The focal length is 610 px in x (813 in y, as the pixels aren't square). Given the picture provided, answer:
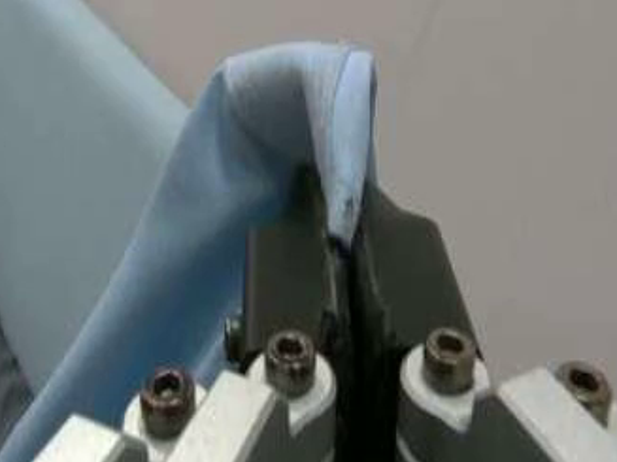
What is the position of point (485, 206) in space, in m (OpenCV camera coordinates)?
(0.186, -0.020, 0.660)

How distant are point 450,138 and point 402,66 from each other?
8.6 centimetres

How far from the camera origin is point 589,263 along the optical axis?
603mm

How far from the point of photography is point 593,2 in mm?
598

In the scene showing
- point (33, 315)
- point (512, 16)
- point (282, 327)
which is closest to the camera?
point (282, 327)

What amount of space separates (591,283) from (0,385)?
768 mm

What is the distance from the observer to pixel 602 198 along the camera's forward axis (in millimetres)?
598

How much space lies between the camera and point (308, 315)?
0.332 feet

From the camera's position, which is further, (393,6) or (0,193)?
(0,193)

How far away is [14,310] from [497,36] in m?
0.796

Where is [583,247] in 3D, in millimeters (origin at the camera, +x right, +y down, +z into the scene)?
(264, 12, 607)

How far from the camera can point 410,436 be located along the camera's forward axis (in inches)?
3.67

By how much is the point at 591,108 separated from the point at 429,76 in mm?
169

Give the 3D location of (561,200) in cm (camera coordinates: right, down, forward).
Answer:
(24.7, -2.3, 61.8)

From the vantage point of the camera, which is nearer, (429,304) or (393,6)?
(429,304)

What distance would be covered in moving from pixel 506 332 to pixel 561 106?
179mm

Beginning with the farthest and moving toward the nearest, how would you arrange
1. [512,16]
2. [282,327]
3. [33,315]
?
[33,315]
[512,16]
[282,327]

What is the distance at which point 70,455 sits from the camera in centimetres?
7.5

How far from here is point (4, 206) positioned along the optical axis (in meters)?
1.025

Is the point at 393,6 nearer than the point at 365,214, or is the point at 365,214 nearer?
the point at 365,214

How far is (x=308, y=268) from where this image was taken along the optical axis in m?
0.109

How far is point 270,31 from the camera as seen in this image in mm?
801

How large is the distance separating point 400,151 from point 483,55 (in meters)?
0.121
